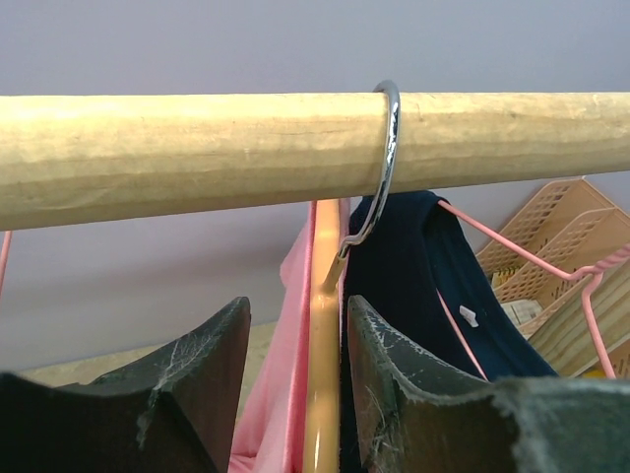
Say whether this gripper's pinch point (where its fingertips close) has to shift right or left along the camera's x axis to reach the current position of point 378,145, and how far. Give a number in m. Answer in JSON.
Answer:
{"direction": "right", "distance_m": 0.022}

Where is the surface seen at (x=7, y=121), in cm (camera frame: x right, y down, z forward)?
(-5.9, -2.2, 7.1)

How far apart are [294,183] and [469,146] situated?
0.048 metres

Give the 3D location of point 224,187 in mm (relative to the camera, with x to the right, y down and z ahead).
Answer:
(-21, -12, 86)

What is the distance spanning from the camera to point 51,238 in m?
0.454

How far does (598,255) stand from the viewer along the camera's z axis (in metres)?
0.642

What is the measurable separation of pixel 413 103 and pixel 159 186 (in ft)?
0.212

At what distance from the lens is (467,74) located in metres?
0.468

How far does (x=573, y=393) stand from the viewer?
3.2 cm

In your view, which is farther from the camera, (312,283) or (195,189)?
(312,283)

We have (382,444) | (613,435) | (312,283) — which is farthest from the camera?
(312,283)

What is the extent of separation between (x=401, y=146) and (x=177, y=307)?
583mm

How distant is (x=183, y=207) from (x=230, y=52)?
337 millimetres

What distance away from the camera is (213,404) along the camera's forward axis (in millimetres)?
97

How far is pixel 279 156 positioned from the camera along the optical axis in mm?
86

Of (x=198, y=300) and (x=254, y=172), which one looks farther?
(x=198, y=300)

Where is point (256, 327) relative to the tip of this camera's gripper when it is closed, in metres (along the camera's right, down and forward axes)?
(-0.107, 0.134, 0.546)

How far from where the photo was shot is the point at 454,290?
32.0 cm

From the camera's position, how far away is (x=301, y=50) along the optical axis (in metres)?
0.389

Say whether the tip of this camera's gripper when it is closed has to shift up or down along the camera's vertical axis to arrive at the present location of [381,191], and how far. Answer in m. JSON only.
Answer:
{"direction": "up", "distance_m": 0.037}

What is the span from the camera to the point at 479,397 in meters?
0.041

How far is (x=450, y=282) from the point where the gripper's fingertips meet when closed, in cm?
21.0

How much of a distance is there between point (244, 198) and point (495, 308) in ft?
0.870

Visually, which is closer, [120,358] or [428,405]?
[428,405]

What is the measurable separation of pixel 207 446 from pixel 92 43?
0.367 meters

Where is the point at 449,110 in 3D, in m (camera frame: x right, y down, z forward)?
(0.034, -0.034, 0.100)

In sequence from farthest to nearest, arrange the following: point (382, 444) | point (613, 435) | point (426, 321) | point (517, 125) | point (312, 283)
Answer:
point (426, 321), point (312, 283), point (517, 125), point (382, 444), point (613, 435)
